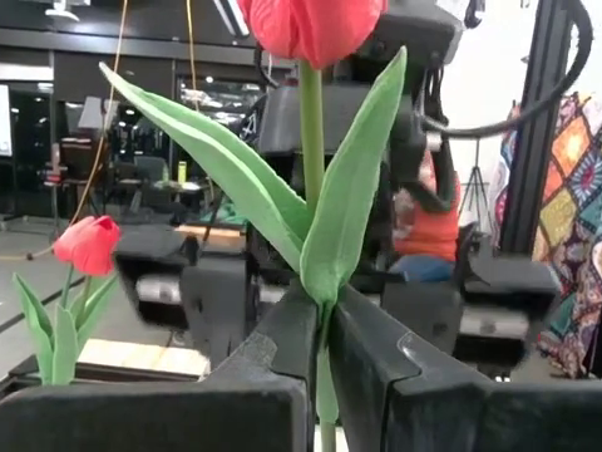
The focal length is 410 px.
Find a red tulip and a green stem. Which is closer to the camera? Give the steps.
Red tulip: pixel (85, 242), depth ≈ 31.0 cm
Green stem: pixel (311, 117), depth ≈ 9.3 cm
Depths: 9.3 < 31.0
Answer: green stem
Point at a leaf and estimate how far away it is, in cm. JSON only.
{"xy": [334, 242], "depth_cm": 9.6}
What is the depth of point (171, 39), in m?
4.53
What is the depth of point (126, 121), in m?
4.44
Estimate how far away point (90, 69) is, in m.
4.62
